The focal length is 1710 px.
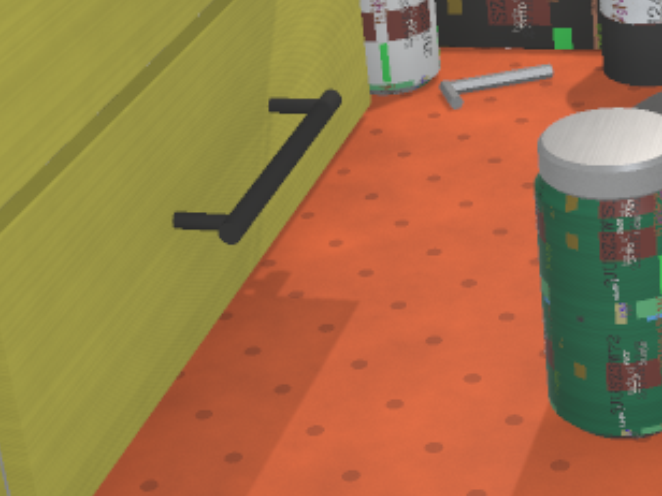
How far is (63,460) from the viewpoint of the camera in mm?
680

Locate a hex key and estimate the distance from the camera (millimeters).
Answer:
(491, 82), 1047 millimeters

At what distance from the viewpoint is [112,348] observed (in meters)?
0.717

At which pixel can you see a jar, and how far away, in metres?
[396,3], 1.026 metres

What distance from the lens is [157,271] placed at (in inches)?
29.72

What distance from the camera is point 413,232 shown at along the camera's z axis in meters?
0.896

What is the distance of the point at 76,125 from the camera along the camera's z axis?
0.673 meters
